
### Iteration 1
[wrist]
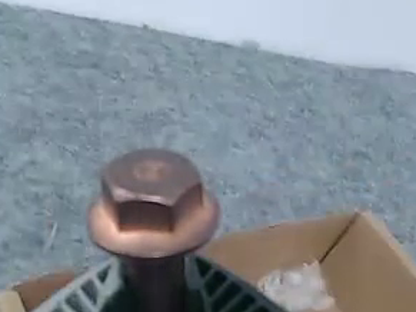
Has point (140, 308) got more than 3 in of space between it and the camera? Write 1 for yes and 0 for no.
1

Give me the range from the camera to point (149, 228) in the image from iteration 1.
~4.1 in


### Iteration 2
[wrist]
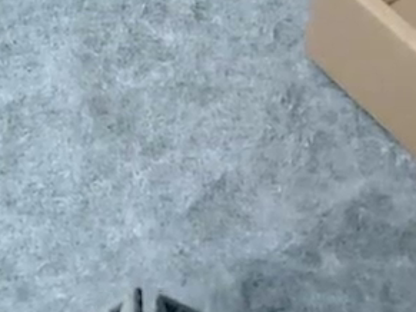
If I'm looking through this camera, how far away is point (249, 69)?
~8.8 in

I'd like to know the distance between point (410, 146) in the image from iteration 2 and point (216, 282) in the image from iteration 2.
~2.8 in

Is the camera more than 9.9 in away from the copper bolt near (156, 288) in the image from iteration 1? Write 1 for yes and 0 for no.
0

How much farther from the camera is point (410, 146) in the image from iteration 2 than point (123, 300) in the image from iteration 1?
3.2 in

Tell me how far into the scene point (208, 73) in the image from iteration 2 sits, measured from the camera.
~8.7 in

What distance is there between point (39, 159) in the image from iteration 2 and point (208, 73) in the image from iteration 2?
~2.5 in

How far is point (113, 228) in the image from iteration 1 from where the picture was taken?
~4.2 in

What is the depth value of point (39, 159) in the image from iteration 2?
~8.1 in

